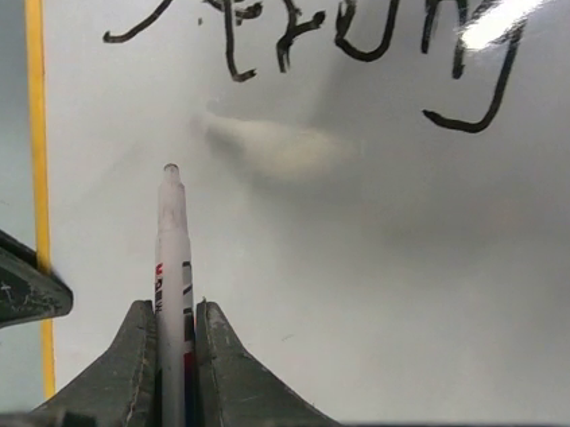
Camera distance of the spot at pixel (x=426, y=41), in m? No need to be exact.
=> 0.18 m from the camera.
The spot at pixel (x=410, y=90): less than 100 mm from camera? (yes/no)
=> No
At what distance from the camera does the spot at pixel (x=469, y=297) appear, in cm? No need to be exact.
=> I'd say 22 cm.
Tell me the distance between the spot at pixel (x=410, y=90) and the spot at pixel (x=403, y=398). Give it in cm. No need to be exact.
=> About 13 cm apart.
